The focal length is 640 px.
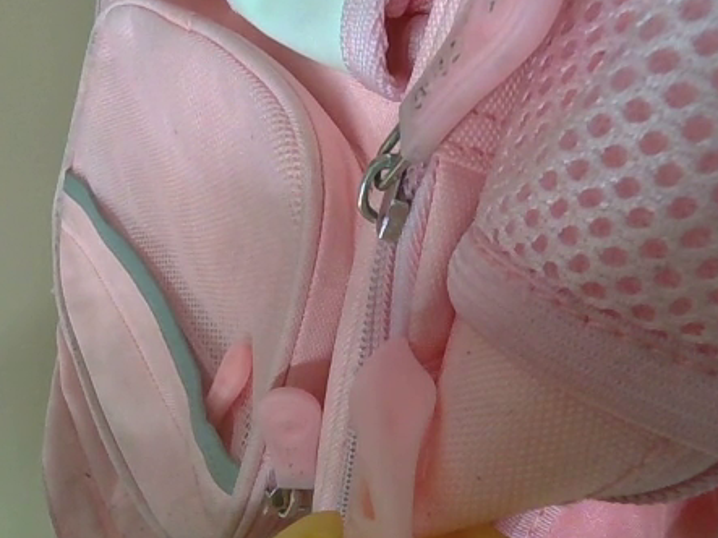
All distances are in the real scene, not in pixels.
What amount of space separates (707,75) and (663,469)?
1.63 inches

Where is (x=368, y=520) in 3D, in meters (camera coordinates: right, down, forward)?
(0.001, 0.030, 0.073)

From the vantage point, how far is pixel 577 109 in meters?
0.07

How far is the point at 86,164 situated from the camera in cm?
29.1

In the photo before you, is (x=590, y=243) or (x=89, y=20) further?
(x=89, y=20)

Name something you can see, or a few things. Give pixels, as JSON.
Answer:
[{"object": "mesh pocket", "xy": [696, 166]}, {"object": "backpack", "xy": [200, 229]}]

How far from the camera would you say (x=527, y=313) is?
71mm

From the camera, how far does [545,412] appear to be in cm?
7.2

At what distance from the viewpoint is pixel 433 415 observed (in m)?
0.08

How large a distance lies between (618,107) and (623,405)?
3.1 centimetres

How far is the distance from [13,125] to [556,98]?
56.8 cm

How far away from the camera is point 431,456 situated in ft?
0.25

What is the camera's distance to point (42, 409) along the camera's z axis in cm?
52.8

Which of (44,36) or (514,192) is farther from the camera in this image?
(44,36)

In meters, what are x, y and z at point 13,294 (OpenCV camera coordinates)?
(-0.282, 0.021, 0.525)

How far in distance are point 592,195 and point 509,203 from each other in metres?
0.01

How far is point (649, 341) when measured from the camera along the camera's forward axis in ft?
0.22
